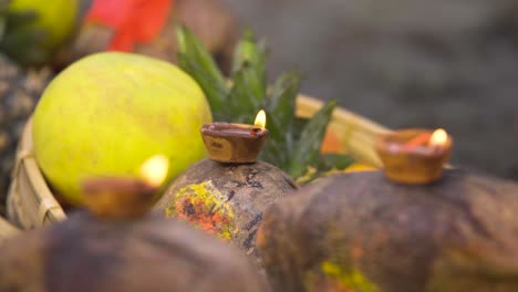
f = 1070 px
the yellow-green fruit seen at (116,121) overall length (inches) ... 5.7
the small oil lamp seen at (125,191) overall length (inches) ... 1.9
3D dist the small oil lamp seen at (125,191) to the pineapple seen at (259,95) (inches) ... 16.9
